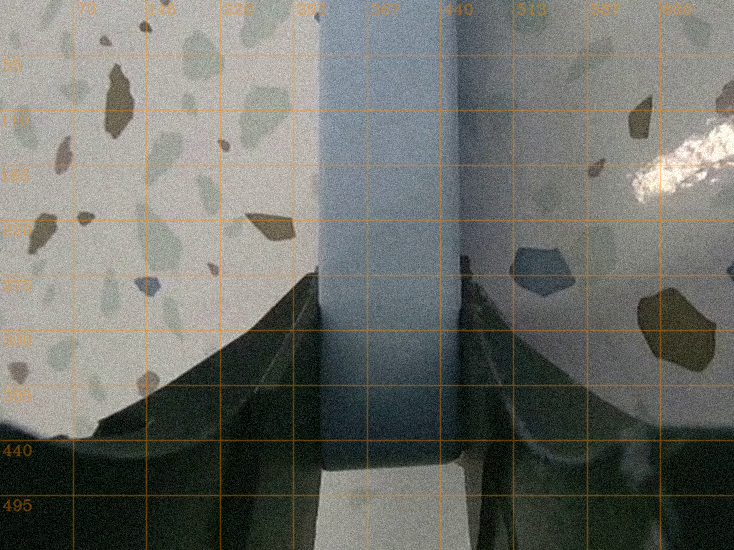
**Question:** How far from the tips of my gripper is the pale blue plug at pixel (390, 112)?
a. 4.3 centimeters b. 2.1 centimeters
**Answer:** a.

